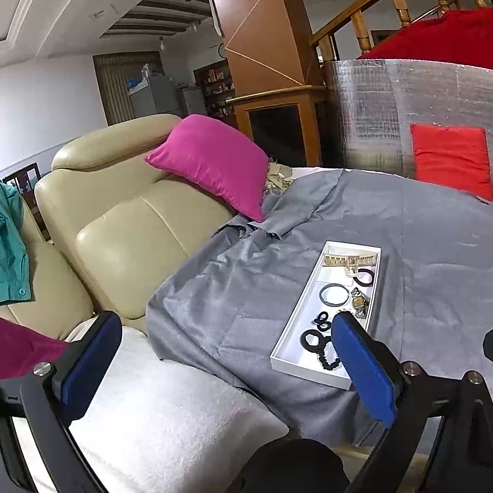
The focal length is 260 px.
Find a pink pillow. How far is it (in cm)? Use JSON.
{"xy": [212, 164], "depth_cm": 76.2}
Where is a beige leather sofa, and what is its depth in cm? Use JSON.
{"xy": [122, 242], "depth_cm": 66.7}
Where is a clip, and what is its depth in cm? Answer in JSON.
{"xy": [349, 261], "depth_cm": 53.8}
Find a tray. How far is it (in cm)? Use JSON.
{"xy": [310, 374], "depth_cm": 34.8}
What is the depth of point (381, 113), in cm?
100.4
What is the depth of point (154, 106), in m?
4.004
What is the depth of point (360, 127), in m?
1.110
